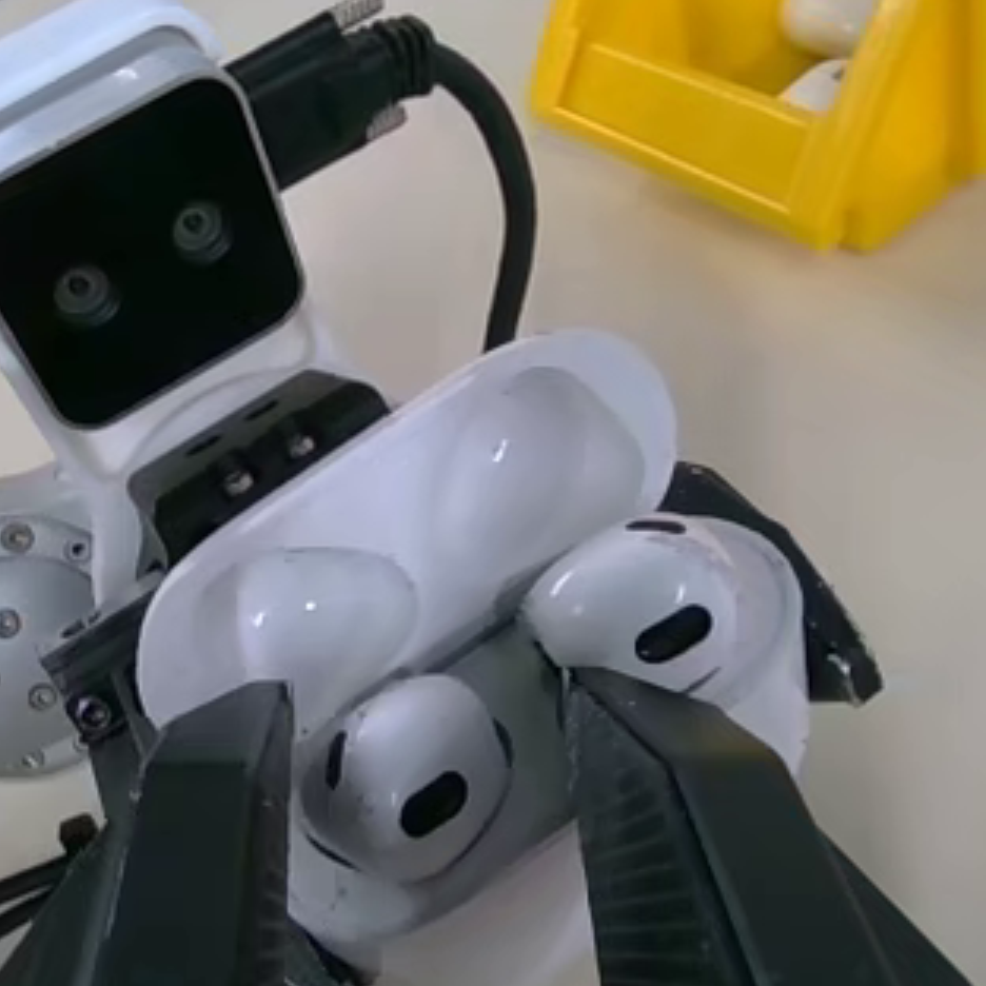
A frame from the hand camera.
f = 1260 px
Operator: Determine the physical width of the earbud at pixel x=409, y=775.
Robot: roughly 1.9 cm
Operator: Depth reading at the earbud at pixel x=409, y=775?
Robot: roughly 10.7 cm
